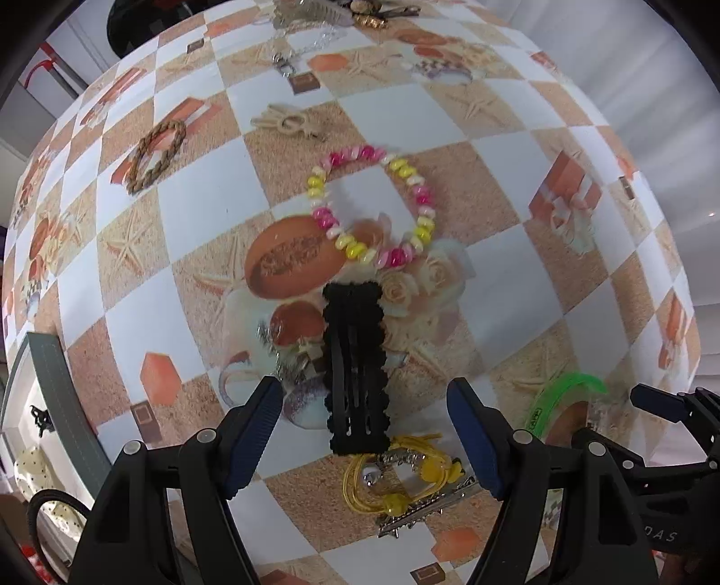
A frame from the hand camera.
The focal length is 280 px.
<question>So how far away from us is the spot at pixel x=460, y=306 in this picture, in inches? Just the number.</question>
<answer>5.4</answer>
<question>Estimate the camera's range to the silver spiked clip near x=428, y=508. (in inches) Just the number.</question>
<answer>4.8</answer>
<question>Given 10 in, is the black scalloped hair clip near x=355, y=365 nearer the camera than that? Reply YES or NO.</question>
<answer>YES</answer>
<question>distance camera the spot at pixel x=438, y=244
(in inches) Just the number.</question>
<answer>5.5</answer>
